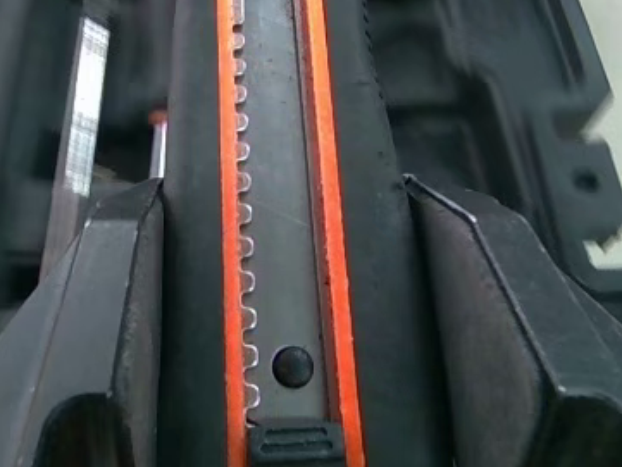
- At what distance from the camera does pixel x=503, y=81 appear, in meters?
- That's 0.159 meters.
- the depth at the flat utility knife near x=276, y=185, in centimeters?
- Close to 9.1 centimeters.
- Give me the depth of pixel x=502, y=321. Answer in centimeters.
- Looks like 6.7 centimeters.
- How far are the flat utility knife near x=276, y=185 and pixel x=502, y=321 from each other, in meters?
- Straight line: 0.036 meters.
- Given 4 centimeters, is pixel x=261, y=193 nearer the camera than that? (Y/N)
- N
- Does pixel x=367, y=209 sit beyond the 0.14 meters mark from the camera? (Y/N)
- N
